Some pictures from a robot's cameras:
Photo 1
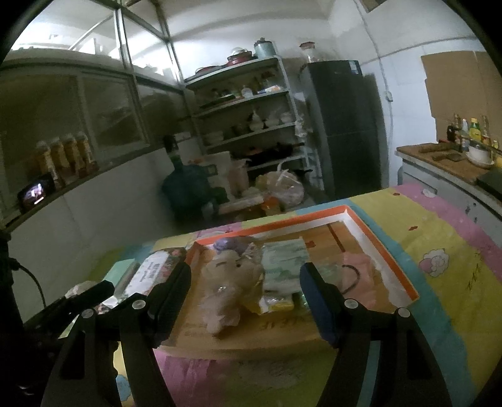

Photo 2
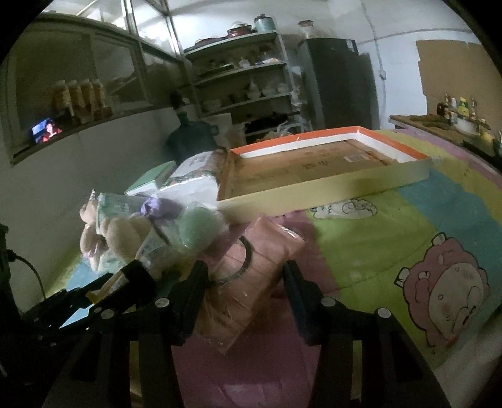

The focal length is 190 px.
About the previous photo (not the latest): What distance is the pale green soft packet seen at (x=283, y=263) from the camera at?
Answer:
20 centimeters
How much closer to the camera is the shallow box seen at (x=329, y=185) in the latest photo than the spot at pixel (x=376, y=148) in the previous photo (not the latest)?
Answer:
142 centimeters
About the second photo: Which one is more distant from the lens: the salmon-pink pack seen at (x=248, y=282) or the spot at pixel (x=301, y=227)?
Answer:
the spot at pixel (x=301, y=227)
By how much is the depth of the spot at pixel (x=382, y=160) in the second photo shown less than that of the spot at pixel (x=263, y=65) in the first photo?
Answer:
134 centimeters
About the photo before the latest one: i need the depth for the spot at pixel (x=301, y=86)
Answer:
174 centimeters
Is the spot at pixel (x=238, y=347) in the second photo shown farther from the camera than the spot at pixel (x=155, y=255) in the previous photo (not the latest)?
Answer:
no
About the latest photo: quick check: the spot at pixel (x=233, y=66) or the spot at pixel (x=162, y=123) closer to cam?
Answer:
the spot at pixel (x=162, y=123)
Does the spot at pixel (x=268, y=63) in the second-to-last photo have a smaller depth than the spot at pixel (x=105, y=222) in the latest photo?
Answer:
no
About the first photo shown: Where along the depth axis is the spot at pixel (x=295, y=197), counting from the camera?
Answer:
104 centimeters
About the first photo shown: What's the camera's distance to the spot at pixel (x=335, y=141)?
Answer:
160 centimeters
